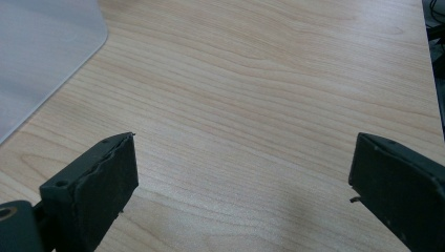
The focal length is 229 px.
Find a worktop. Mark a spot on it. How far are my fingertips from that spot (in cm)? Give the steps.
Where the fingertips would meet: at (239, 139), depth ≈ 11.2 cm
Worktop: at (273, 78), depth ≈ 16.7 cm
Forward = object depth - fingertip depth = 16.7 - 11.2 = 5.5 cm
Right of the fingertips ≈ 2.9 cm
Down from the fingertips ≈ -4.1 cm
Total distance = √(forward² + right² + down²) = √(5.5² + 2.9² + (-4.1)²) = 7.4 cm
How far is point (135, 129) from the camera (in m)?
0.138
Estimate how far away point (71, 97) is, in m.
0.147
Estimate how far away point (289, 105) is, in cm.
15.6
